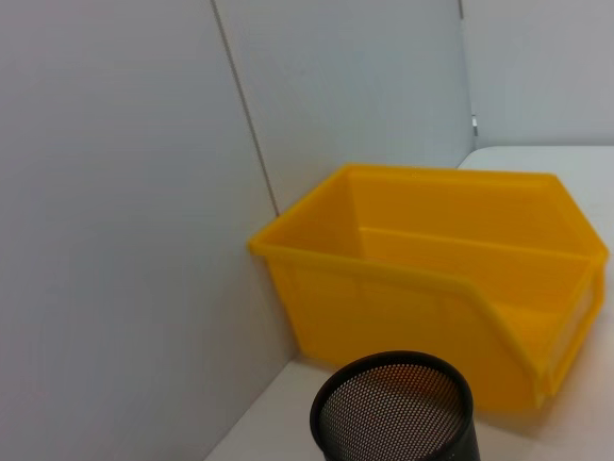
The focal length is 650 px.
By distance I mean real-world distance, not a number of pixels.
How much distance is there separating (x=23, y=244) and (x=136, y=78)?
12.0 centimetres

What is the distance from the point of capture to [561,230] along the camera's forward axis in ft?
1.52

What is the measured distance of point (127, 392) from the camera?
40.5 centimetres

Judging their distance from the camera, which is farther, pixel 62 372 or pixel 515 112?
pixel 515 112

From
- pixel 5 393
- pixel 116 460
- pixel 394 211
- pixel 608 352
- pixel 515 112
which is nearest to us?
pixel 5 393

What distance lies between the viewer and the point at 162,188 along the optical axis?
416 millimetres

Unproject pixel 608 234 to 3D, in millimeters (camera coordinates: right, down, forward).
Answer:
(268, 4, 582)

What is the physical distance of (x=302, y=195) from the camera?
536 mm

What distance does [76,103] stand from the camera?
0.36 metres

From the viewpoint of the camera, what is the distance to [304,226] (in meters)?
0.52

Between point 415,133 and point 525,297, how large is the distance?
0.829 ft

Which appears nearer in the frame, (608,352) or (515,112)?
(608,352)

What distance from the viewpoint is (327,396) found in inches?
13.62

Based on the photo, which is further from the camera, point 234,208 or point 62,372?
point 234,208

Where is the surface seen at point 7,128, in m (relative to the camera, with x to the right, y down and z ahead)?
(-0.151, -0.052, 0.332)

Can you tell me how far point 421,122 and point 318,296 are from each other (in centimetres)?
31.0

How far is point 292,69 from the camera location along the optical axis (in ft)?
1.68

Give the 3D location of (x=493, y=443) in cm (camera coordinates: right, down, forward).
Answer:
(11.9, 13.6, 41.4)

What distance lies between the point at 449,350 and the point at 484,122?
47.1 centimetres

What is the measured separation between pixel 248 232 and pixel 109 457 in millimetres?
180

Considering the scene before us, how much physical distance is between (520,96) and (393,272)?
46.0 cm

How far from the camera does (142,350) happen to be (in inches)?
16.18

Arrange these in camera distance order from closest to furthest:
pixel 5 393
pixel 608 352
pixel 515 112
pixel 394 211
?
pixel 5 393, pixel 608 352, pixel 394 211, pixel 515 112
